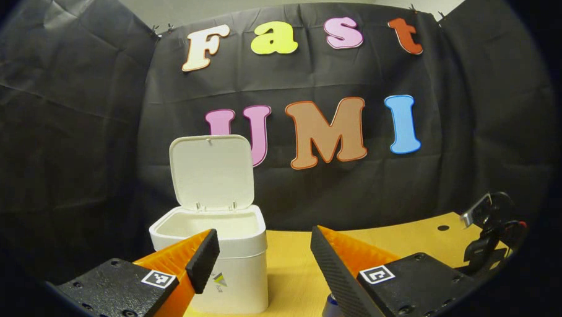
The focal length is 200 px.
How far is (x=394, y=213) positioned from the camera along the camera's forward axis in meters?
0.768

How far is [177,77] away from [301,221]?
1020 mm

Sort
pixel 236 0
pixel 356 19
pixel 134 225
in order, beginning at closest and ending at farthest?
pixel 356 19, pixel 134 225, pixel 236 0

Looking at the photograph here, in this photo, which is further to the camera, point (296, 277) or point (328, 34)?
point (328, 34)

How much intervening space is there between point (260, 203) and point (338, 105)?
0.585 m

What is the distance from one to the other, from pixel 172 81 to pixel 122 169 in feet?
1.918

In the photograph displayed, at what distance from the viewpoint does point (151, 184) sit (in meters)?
0.859

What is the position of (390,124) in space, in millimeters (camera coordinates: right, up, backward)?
(464, 146, -724)

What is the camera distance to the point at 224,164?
42.5 cm

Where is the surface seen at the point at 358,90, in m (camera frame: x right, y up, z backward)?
(0.333, 0.308, -0.729)

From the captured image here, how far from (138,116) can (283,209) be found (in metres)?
0.915

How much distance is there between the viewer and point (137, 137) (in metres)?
0.836

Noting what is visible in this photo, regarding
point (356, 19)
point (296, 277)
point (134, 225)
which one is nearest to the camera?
point (296, 277)

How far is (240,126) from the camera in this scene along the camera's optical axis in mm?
826

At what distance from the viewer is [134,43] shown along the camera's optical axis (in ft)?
2.074

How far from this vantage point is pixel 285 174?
82.5 cm

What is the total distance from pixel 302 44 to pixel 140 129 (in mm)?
971

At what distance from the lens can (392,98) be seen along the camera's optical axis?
704mm

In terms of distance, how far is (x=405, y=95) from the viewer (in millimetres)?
692

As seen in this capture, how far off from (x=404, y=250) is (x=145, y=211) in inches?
48.23

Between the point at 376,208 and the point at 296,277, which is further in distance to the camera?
the point at 376,208

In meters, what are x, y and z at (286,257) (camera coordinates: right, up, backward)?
(0.027, -0.397, -0.609)

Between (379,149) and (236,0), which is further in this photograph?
(236,0)
